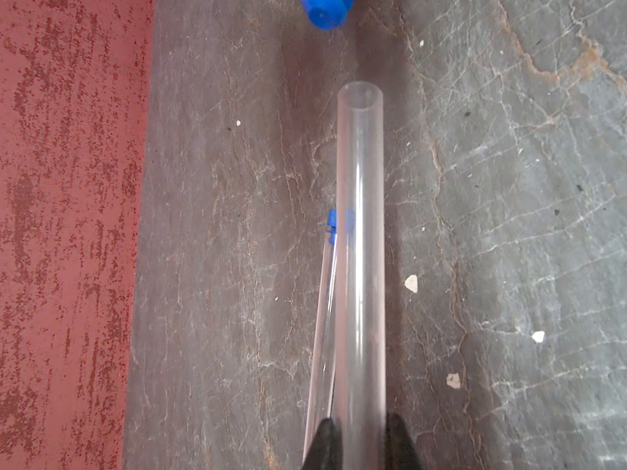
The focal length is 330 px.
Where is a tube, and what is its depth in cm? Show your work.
Position in the image: (359, 247)
Edges: (335, 312), (384, 311)
Size in the image = √((384 - 335)² + (312 - 311)²) = 49 px
Physical size ≈ 1.4 cm
Distance = focal length × physical size / size in the image = 330 × 1.4 / 49 = 9.4 cm
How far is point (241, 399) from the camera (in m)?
0.27
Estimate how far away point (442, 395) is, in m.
0.16
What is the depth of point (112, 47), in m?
0.51
